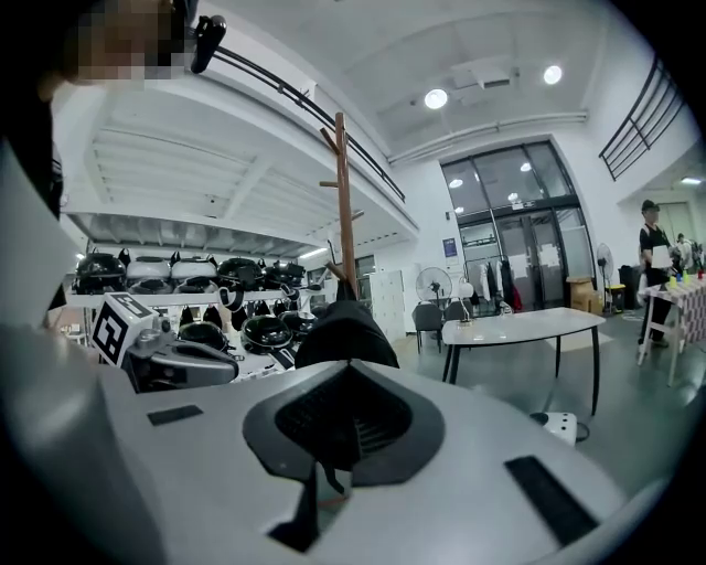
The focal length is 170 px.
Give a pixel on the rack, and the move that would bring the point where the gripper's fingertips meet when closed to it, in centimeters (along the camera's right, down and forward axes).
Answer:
(344, 199), offset (-2.0, -27.8, 33.1)

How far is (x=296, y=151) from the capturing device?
1.276 metres

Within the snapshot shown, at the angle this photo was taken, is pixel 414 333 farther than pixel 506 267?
Yes

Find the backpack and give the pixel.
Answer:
[344,330]

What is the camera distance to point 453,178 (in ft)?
12.780

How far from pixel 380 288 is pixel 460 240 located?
242.9 centimetres

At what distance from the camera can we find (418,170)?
166.02 inches

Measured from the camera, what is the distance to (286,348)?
1.039 m

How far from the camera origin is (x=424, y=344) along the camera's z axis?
2915 mm

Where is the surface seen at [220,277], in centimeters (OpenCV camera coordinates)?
(-82.7, -1.3, 86.3)

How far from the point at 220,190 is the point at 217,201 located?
0.266 meters

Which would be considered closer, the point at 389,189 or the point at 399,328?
the point at 389,189

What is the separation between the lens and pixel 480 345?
82.1cm

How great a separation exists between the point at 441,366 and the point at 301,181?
3190mm

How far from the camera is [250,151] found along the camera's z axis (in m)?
1.351

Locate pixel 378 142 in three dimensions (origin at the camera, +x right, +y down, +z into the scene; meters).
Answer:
(0.681, -3.792, 3.825)

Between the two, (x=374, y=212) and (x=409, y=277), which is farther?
(x=409, y=277)

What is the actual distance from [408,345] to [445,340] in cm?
234.1

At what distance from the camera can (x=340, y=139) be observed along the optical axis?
17.27 inches
